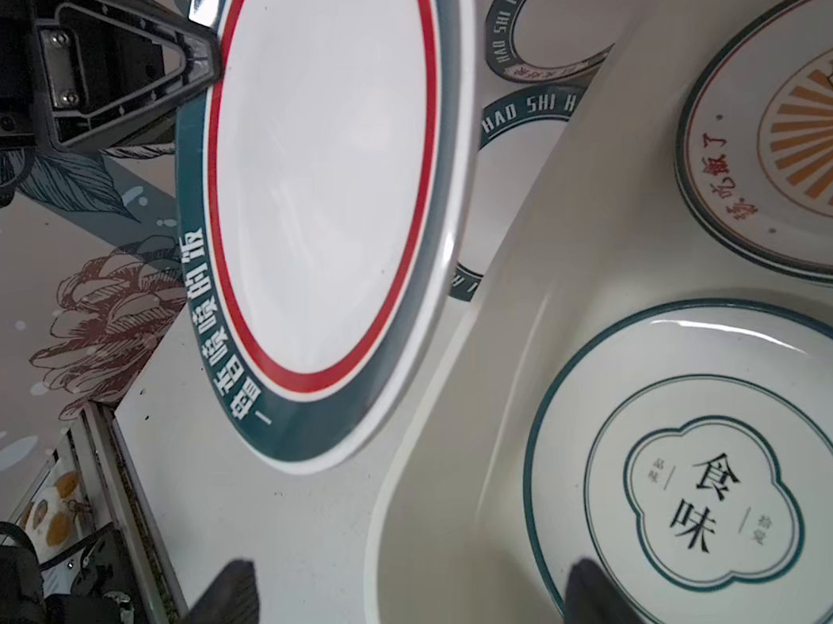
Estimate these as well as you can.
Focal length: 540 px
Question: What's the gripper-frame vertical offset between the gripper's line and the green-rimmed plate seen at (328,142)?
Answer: 0.051 m up

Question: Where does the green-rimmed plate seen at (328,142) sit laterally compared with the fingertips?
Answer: 0.026 m left

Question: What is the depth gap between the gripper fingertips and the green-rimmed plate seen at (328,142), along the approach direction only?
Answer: 0.101 m

